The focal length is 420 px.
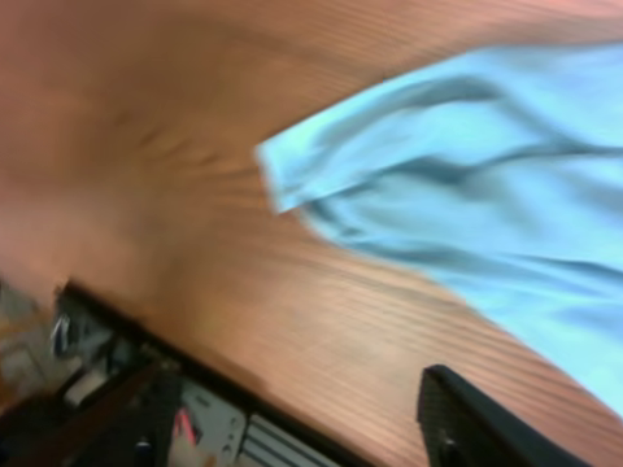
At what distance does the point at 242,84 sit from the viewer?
0.971ft

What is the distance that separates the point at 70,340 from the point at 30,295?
118 mm

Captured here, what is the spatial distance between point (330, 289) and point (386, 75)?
0.510 ft

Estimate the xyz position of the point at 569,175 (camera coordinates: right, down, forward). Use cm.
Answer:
(14.1, -3.2, 23.4)

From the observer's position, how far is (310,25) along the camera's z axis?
26.5 centimetres

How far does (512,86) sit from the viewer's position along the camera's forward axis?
23.2cm

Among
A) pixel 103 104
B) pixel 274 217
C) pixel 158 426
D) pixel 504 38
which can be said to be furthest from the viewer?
pixel 103 104

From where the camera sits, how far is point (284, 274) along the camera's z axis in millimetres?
332

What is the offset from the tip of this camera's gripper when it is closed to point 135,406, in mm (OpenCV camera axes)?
(-27, -4, -23)

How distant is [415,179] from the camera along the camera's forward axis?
0.269 m

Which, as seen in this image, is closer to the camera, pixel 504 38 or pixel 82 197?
pixel 504 38

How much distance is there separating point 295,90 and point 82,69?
0.664 feet

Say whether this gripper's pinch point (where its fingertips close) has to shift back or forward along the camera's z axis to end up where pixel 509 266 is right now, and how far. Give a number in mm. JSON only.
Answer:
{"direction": "forward", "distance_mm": 167}

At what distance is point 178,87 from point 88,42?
9.7 centimetres

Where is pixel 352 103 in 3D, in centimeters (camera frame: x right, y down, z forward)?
(2.6, -8.3, 26.9)

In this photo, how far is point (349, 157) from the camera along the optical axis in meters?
0.281

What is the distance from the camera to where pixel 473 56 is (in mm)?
235

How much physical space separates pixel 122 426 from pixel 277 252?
0.858 feet

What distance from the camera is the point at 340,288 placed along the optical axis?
1.036 ft

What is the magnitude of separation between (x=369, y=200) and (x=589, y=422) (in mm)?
198

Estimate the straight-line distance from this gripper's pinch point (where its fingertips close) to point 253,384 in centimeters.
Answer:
31.1

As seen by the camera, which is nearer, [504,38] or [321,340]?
[504,38]

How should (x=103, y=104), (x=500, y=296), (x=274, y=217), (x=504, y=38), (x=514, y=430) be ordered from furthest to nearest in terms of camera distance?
(x=103, y=104) > (x=274, y=217) > (x=500, y=296) > (x=504, y=38) > (x=514, y=430)

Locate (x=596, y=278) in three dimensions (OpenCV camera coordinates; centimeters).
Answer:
(16.2, 2.6, 24.4)

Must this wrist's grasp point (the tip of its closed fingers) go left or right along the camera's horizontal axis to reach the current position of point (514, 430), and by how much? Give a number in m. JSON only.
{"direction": "right", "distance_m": 0.034}

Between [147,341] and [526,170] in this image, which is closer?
[526,170]

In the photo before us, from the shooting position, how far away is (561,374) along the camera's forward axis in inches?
10.62
